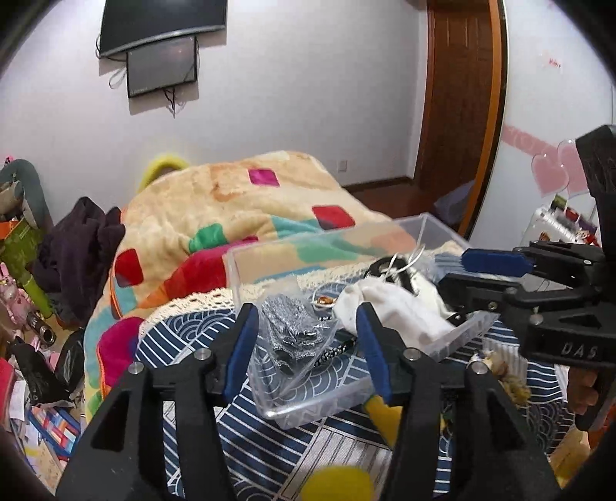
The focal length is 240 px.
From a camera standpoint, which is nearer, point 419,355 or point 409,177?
point 419,355

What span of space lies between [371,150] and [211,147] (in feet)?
4.249

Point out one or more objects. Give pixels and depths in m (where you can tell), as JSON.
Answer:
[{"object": "patchwork blanket", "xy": [231, 200], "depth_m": 0.578}, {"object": "silver mesh pouch", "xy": [293, 332]}, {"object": "blue wave-patterned cloth", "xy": [185, 339], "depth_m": 0.212}, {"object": "clear plastic box", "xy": [384, 239]}]

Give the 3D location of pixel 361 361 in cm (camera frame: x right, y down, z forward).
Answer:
(5.0, 10.5, 20.0)

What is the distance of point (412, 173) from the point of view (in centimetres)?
217.4

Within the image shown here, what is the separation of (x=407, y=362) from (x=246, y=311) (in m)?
0.075

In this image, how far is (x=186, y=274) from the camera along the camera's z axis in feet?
1.269

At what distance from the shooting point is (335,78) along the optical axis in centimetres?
133.1

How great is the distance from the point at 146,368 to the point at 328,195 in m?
0.652

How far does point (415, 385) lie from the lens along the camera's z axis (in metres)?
0.059

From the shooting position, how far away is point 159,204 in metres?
0.552

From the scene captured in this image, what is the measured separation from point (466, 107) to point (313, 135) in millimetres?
1298

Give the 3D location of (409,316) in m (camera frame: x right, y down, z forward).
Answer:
(0.080, 0.053, 0.170)

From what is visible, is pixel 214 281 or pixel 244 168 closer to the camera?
pixel 214 281

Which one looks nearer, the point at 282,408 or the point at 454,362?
the point at 282,408

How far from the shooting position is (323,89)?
135.5 cm

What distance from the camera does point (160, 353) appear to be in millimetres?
193

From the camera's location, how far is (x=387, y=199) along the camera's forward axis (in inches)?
76.26
